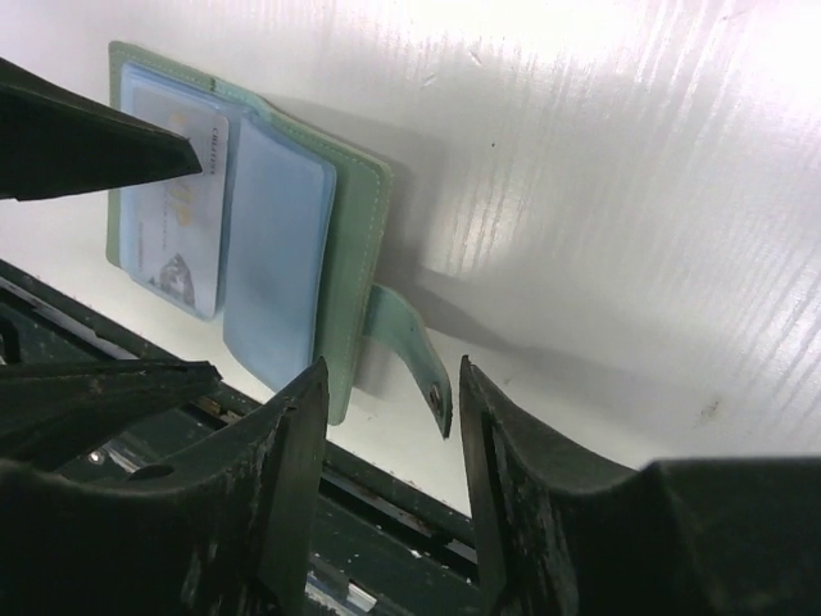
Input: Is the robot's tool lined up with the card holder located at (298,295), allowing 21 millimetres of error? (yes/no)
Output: No.
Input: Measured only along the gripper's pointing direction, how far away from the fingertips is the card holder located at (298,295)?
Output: 0.034 metres.
